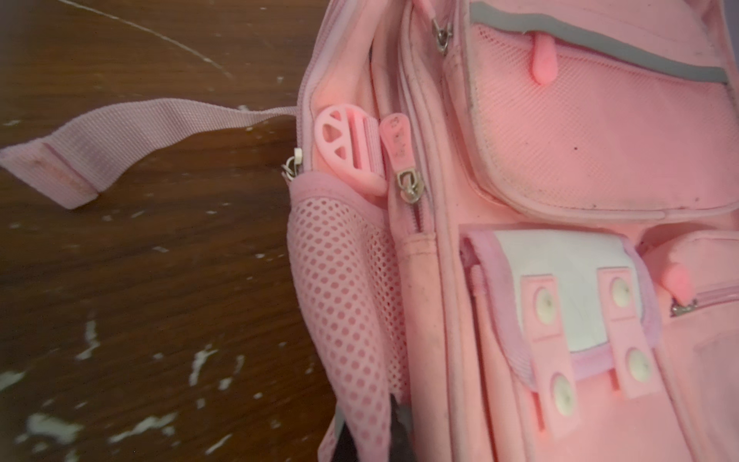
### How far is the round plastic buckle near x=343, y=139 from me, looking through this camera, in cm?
9.7 centimetres

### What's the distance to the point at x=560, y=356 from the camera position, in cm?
9.0 centimetres

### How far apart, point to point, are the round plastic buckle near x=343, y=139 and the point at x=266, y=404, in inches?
4.6 inches

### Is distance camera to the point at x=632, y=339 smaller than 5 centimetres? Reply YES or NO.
NO

